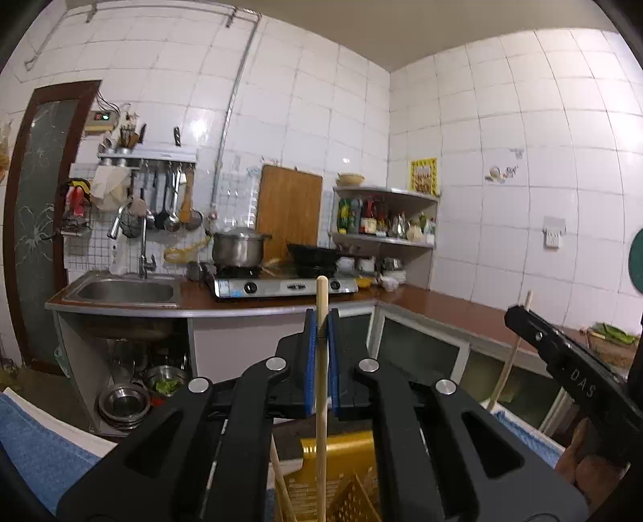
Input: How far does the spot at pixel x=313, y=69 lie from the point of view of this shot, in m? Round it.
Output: 1.49 m.
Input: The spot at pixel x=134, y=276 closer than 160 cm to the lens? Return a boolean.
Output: True
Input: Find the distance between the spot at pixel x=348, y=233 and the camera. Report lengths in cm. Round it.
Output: 169 cm.
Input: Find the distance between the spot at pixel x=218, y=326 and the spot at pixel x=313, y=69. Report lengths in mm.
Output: 1823 mm.
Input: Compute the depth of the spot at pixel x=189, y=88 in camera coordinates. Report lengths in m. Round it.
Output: 1.08 m.
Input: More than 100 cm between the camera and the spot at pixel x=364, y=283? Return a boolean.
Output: True
